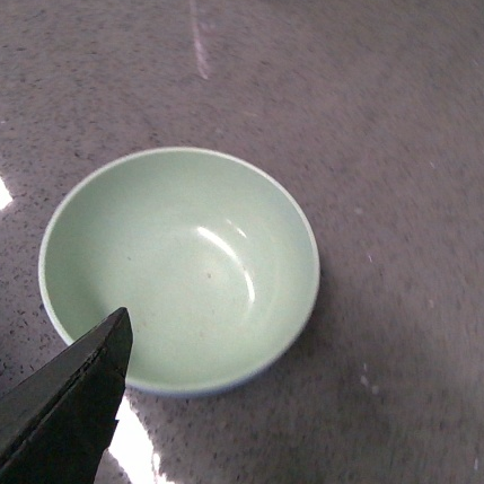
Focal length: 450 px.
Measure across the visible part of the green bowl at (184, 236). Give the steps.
True span ≈ 13.3 cm
Edges: (70, 193), (291, 342)
Span in pixels = sqrt((291 - 70)^2 + (342 - 193)^2) = 267 px
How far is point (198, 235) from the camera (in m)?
0.29
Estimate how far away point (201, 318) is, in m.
0.26
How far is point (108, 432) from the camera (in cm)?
9.0
